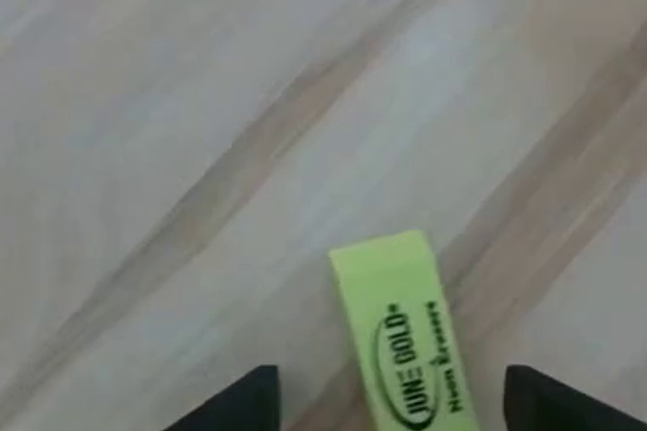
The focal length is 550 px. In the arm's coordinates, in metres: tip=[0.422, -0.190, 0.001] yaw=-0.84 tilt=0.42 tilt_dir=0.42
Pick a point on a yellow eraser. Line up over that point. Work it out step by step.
Yellow eraser: pixel (387, 275)
Going straight down, the gripper lands at: (395, 392)
Gap right in the image ≈ -0.002 m
Gap up in the image ≈ 0.023 m
Image right, in the arm's axes = (cos(yaw), sin(yaw)) = (cos(-0.84), sin(-0.84)) = (0.667, -0.745)
Image up, in the arm's axes = (-sin(yaw), cos(yaw)) = (0.745, 0.667)
Move = gap right × image right + gap up × image up = -0.002 × (0.667, -0.745) + 0.023 × (0.745, 0.667) = (0.016, 0.017) m
Goal = tip + move = (0.422, -0.190) + (0.016, 0.017) = (0.438, -0.173) m
Length of the move = √(0.016² + 0.017²) = 0.023 m
Lined up to begin with (within 0.02 m)? 0.023 ≥ 0.02, so no
